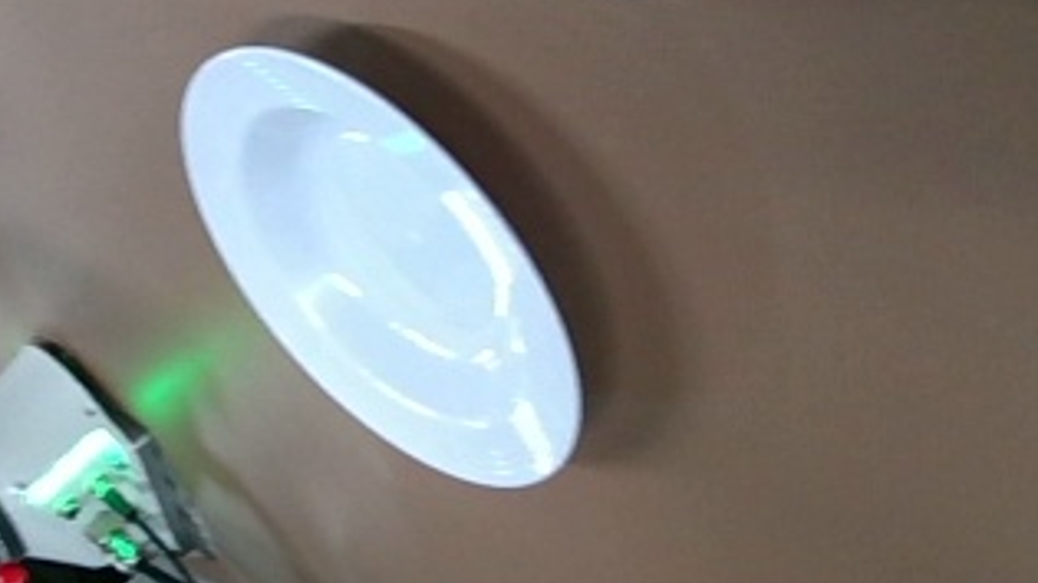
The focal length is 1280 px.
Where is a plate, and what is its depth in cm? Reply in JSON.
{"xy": [374, 258], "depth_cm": 56.9}
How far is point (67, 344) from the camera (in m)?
1.043
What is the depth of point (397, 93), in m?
0.502
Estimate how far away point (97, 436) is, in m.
1.024
